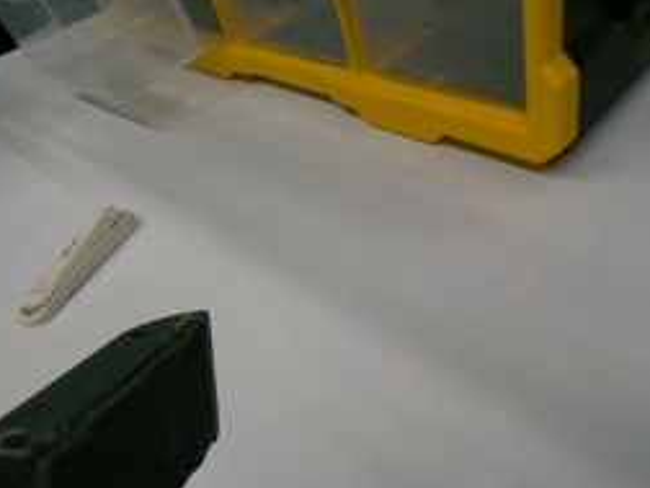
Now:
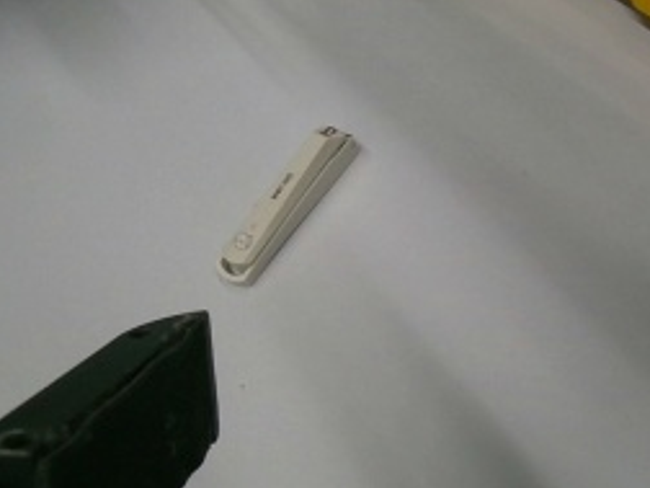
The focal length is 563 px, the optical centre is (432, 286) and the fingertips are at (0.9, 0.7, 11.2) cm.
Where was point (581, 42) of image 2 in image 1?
[303, 130]
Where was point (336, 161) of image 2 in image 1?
[116, 230]
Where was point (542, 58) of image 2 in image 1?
[276, 144]
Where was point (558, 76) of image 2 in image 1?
[286, 152]
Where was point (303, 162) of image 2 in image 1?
[86, 230]
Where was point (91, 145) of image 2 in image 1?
out of view
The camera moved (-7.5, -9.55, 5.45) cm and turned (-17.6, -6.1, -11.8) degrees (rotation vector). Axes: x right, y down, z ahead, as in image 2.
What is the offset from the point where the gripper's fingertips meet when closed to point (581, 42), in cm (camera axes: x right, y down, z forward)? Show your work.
In image 1: (303, 130)
Lens distortion: small
With the camera's turn undone = (303, 130) rotated by (17.6, 6.1, 11.8) degrees = (408, -97)
Parallax in x = 408 - 581 = -173 px
Pixels from centre = 408 - 432 = -24 px
Depth = (focal length * move right - pixels from centre * move ahead) / parallax = (563 * (-7.5) - (-24) * 5.45) / (-173) = (-4222.5 - (-130.8)) / (-173) = -4091.7 / (-173) = 23.7 cm
Right of the camera = (x - centre x) * depth / focal length = (581 - 432) * 23.7 / 563 = 6.3 cm
Down from the camera = (y - centre y) * depth / focal length = (42 - 286) * 23.7 / 563 = -10.3 cm
Offset = (right, down, depth) - fingertips = (6.3, -10.3, 23.7) - (0.9, 0.7, 11.2) = (5.4, -11.0, 12.5) cm
Between the fingers? no
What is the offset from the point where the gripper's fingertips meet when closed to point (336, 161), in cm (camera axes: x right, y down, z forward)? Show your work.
In image 1: (116, 230)
Lens distortion: small
With the camera's turn undone = (116, 230) rotated by (17.6, 6.1, 11.8) degrees = (201, -10)
Parallax in y = -10 - 161 = -171 px
Pixels from centre = -10 - 286 = -296 px
Depth = (focal length * move down - pixels from centre * move ahead) / parallax = (563 * (-9.55) - (-296) * 5.45) / (-171) = (-5376.65 - (-1613.2)) / (-171) = -3763.45 / (-171) = 22.0 cm
Right of the camera = (x - centre x) * depth / focal length = (336 - 432) * 22.0 / 563 = -3.8 cm
Down from the camera = (y - centre y) * depth / focal length = (161 - 286) * 22.0 / 563 = -4.9 cm
Offset = (right, down, depth) - fingertips = (-3.8, -4.9, 22.0) - (0.9, 0.7, 11.2) = (-4.7, -5.6, 10.8) cm
Between the fingers? no
